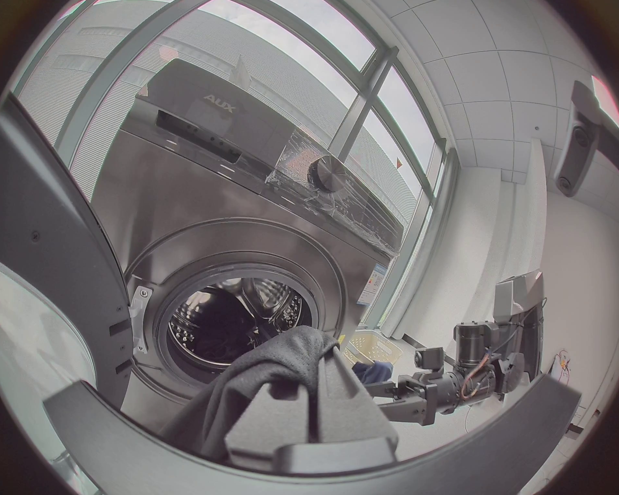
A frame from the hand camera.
**Question:** What's the range from the camera to the point at column 398, row 369?
A) 120.0 cm
B) 65.5 cm
**Answer:** A)

**Question:** What's the range from the camera to the point at column 339, row 200?
A) 27.6 cm
B) 14.9 cm
C) 51.1 cm
D) 8.0 cm
**Answer:** A)

**Question:** What's the range from the camera to the point at column 456, row 169?
A) 189.9 cm
B) 133.1 cm
**Answer:** A)

**Question:** What's the range from the camera to the point at column 357, row 134?
A) 49.2 cm
B) 102.7 cm
**Answer:** B)

